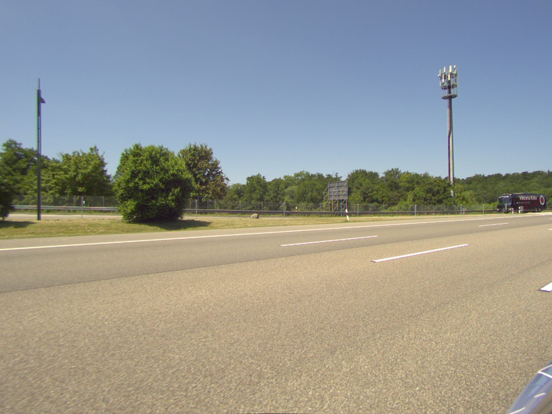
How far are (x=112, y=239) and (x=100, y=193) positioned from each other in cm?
3303

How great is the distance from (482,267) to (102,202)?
3674cm

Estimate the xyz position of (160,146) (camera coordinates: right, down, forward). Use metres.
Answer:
(-8.08, -4.08, 23.91)

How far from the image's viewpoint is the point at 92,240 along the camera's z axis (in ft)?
40.8

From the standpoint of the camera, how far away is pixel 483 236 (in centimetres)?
1517

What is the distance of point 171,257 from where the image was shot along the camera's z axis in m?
8.82

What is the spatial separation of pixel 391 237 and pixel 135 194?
54.1 feet

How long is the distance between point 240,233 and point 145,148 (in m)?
11.0

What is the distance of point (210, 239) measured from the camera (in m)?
13.1

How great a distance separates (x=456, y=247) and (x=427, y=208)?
181 feet

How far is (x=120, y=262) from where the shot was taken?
816 cm

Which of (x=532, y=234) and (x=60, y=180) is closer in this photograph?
(x=532, y=234)

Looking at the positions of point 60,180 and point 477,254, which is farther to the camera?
point 60,180

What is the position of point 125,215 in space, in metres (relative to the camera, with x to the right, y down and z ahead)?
(-10.00, 0.54, 22.68)

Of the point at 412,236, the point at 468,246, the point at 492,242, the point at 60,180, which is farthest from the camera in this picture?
the point at 60,180

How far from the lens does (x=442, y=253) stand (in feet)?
33.1

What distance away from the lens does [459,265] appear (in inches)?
323

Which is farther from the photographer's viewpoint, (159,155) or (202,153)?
(202,153)

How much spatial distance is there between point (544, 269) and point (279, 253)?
6390 mm

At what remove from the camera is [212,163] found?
44971 millimetres

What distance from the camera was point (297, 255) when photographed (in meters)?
9.40

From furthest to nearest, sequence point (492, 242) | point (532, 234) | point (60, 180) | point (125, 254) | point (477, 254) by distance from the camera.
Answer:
point (60, 180), point (532, 234), point (492, 242), point (477, 254), point (125, 254)

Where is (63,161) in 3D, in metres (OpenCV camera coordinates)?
(-24.58, -5.00, 39.34)
